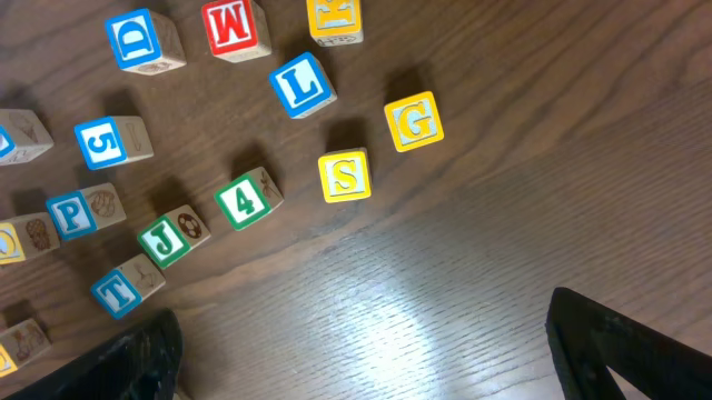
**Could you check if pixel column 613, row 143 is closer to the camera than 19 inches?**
yes

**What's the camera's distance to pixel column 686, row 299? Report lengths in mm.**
around 257 millimetres

